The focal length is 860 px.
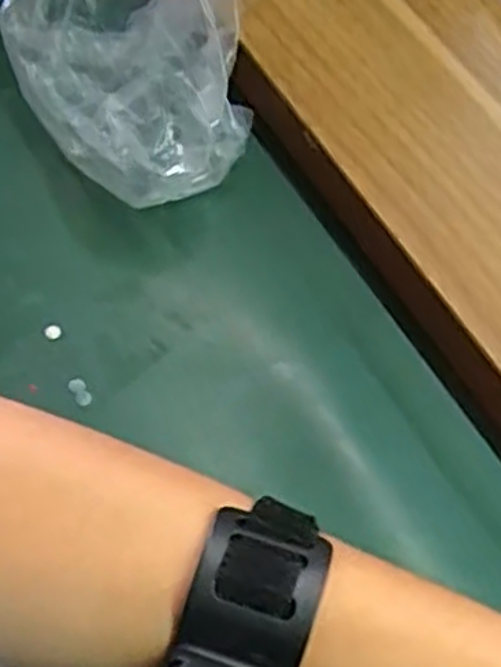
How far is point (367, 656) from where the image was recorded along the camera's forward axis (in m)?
0.242

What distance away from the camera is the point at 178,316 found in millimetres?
365

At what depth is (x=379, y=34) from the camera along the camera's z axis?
426mm

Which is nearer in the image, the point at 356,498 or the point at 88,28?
the point at 356,498

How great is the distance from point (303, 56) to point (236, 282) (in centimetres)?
11.8

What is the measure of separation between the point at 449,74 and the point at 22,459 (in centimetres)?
28.5

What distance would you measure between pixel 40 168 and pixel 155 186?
5.3 centimetres

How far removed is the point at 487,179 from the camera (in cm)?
38.7

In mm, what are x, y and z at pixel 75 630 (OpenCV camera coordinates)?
(-50, 85, 247)

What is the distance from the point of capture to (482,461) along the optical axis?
363mm

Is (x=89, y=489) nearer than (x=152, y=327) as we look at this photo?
Yes

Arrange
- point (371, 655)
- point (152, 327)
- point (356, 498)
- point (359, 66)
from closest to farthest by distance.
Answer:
point (371, 655) → point (356, 498) → point (152, 327) → point (359, 66)

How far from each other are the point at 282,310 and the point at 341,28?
151 millimetres

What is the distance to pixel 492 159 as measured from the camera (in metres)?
0.393

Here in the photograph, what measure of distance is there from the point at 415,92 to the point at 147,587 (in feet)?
0.898

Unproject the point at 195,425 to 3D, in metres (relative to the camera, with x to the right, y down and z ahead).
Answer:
(-0.022, 0.036, 0.339)

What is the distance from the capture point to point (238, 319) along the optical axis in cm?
37.0

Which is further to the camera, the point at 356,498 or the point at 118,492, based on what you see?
the point at 356,498

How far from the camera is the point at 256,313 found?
0.375 meters

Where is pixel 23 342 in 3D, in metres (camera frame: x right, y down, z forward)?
(-0.091, 0.004, 0.344)

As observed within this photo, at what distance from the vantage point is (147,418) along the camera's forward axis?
338 millimetres

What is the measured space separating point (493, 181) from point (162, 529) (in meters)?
0.229

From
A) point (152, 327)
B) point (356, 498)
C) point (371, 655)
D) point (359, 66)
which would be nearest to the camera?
point (371, 655)
